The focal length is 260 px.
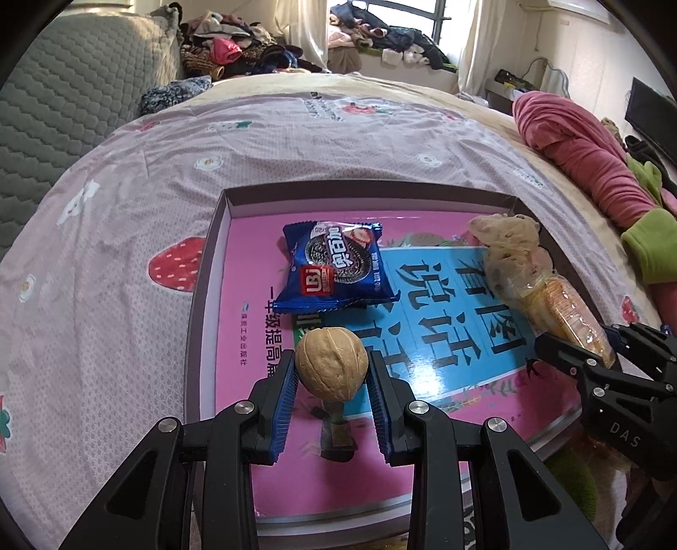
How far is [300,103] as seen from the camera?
43.5 cm

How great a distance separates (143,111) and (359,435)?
1.08 meters

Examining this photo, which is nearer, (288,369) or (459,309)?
(288,369)

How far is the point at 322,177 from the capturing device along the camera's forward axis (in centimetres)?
23.5

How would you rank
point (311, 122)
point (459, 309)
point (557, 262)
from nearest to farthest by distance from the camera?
point (459, 309)
point (557, 262)
point (311, 122)

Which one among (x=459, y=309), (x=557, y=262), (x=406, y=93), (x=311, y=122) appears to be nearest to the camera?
(x=459, y=309)

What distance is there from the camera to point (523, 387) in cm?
13.4

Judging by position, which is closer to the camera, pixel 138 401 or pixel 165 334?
pixel 138 401

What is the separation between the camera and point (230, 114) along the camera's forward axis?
1.230 ft

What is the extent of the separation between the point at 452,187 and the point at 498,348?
0.15 metres

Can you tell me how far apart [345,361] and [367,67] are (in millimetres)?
2708

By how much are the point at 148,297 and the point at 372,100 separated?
25.53 inches

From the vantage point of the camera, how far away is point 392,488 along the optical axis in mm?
101

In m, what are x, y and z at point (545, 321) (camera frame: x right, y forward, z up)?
(0.143, 0.134, -0.021)

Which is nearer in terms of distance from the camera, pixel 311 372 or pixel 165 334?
pixel 311 372

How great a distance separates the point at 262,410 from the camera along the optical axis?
0.255 feet

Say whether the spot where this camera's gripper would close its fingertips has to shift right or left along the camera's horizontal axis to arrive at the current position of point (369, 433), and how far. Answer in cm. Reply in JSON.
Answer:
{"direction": "right", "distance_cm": 1.8}

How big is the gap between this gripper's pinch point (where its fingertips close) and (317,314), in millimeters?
36

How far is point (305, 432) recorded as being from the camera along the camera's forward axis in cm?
11.7

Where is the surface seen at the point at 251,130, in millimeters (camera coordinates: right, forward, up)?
(-123, 318, 235)

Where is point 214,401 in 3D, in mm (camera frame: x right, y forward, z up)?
(-63, 118, -58)

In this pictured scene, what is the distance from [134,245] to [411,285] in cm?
23.3

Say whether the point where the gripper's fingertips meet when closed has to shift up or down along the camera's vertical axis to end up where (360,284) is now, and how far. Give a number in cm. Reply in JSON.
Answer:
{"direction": "up", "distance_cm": 3.8}

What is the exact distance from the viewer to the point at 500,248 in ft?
0.55

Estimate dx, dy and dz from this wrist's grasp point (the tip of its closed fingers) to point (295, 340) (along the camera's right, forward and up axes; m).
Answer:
(-0.022, 0.017, 0.006)

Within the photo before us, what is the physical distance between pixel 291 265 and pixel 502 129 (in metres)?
0.96

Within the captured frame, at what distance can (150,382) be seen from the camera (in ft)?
0.39
